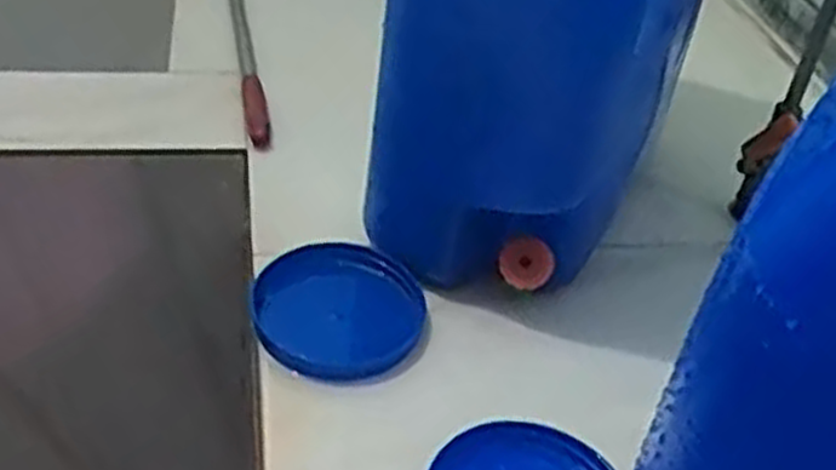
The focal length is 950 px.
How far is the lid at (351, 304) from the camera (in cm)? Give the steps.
Edge pixels: (252, 312), (428, 312)
Actual size ~ 12.7 cm
Size in the image = 428 - 252 = 176 px
Depth = focal length * actual size / size in the image = 950 * 12.7 / 176 = 68.6 cm
